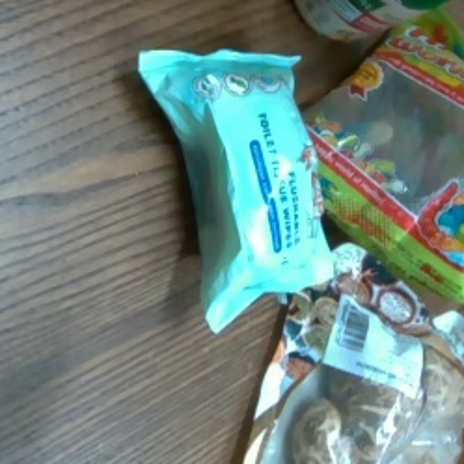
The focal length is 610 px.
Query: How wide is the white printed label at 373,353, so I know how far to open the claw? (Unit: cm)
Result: Approximately 2.9 centimetres.
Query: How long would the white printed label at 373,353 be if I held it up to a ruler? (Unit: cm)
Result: Approximately 4.6 centimetres.
